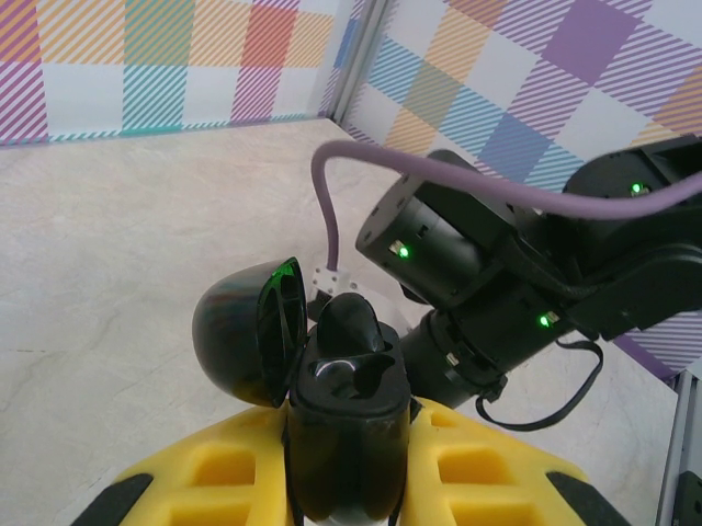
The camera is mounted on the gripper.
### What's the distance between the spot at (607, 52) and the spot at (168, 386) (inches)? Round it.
Approximately 26 in

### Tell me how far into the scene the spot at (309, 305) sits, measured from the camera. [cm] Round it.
Approximately 30 cm

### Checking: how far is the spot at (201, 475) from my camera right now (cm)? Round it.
Approximately 6 cm

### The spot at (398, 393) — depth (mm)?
Approximately 68 mm

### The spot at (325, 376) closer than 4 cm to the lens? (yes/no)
No

